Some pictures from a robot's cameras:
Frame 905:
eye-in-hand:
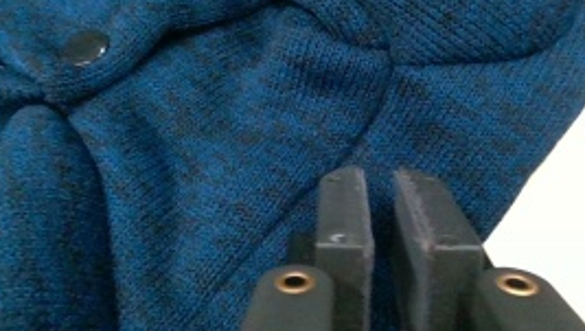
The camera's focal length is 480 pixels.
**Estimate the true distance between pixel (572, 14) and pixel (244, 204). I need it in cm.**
Just about 8.8cm.

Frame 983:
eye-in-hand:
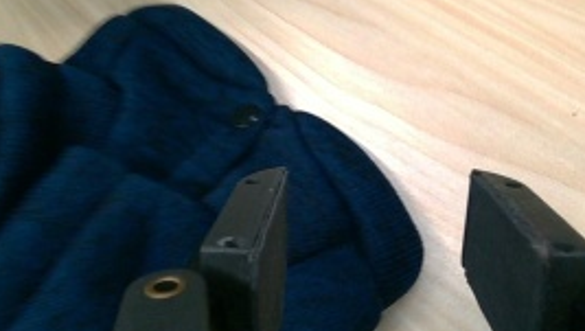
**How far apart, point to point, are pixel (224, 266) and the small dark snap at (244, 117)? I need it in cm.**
Close to 12.0cm.

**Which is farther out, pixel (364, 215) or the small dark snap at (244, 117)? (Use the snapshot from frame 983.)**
The small dark snap at (244, 117), it's more distant.

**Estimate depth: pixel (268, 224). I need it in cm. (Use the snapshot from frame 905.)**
9.7cm from the camera.

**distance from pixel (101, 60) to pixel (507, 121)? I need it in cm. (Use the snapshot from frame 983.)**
Looks like 16.6cm.

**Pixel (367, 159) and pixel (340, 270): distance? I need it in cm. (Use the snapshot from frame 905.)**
Roughly 3.8cm in a straight line.

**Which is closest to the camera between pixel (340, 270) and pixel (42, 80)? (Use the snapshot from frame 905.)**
Pixel (340, 270) is closer.

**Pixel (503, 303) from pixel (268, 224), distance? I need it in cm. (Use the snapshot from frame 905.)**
4.9cm

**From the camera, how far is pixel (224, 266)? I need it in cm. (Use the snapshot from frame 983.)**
Roughly 7.1cm.

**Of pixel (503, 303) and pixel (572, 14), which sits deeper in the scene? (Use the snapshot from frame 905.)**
Pixel (572, 14) is more distant.

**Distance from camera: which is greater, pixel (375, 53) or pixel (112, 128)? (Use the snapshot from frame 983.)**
Farther: pixel (375, 53)

